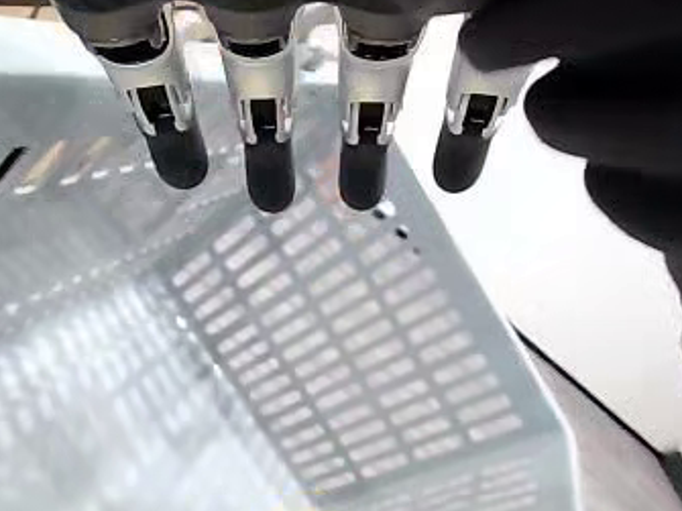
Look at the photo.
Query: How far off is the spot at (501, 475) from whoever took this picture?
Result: I'd say 35.8 cm.
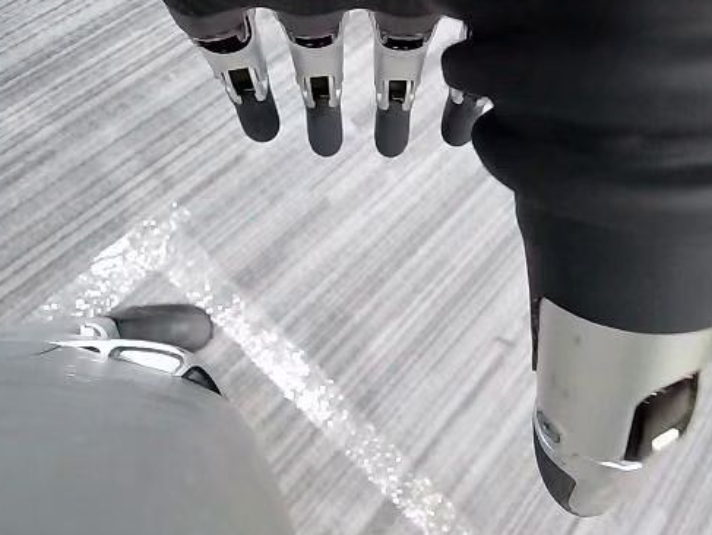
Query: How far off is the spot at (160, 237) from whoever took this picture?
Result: I'd say 54.7 cm.
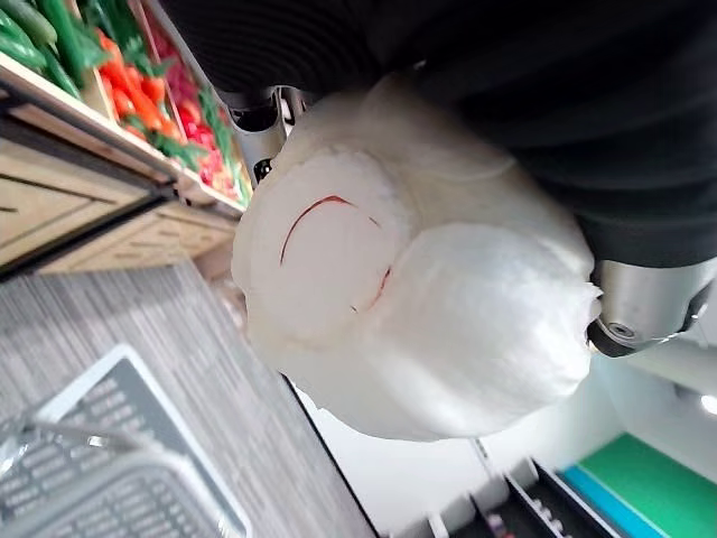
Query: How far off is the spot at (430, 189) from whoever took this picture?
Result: I'd say 7.4 cm.
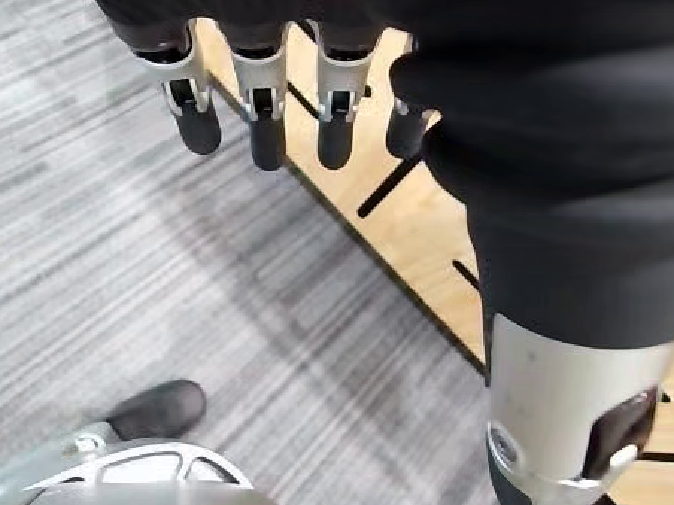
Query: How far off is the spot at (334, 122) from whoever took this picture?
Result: I'd say 17.2 cm.
